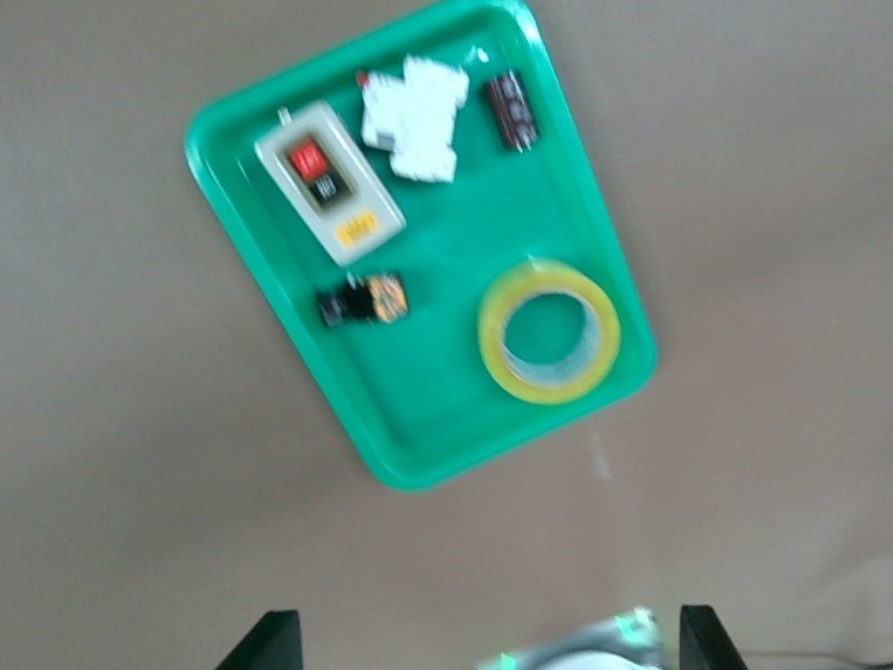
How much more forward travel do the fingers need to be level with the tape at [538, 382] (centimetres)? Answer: 36.4 centimetres
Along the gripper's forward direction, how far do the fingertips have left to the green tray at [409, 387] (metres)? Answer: 0.385 metres
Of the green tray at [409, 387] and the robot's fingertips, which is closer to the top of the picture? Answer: the green tray at [409, 387]
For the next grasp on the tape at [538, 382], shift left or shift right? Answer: right
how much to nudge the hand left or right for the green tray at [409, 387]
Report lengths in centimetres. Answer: left 9.7 centimetres
